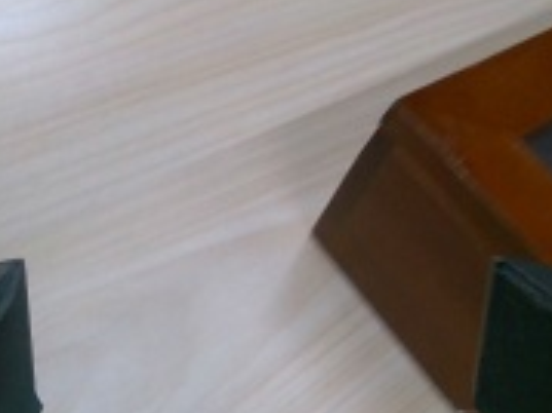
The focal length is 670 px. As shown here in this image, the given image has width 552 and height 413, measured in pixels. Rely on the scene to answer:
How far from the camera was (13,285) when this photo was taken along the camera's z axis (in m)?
0.087

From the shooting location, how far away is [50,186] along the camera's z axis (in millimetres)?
200

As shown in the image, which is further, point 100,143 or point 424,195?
point 100,143

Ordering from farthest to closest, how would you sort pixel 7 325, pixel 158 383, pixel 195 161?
1. pixel 195 161
2. pixel 158 383
3. pixel 7 325

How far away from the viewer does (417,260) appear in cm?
18.8

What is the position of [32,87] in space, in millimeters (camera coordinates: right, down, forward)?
(-82, -40, 219)

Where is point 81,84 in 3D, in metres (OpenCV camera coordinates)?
(-0.067, -0.042, 0.226)

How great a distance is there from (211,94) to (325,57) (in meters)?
0.054

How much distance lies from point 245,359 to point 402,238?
5.5cm

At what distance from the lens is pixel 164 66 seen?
0.793 feet

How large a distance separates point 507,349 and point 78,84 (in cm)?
17.5

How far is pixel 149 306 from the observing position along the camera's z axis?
18.7 centimetres

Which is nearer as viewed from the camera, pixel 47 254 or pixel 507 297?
pixel 507 297

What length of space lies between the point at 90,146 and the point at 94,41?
0.048 m

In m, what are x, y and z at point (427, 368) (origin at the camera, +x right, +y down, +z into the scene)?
(0.044, 0.048, 0.201)

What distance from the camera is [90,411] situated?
0.165 meters

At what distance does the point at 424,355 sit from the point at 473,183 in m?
0.058

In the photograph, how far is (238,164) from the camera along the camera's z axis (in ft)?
0.743

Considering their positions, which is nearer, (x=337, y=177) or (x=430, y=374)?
(x=430, y=374)

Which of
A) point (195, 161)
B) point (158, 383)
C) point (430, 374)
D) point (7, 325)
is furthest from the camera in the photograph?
point (195, 161)

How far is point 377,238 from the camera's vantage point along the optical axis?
0.643 feet

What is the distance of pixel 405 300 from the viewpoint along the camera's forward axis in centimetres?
19.7

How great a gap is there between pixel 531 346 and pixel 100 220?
0.457ft
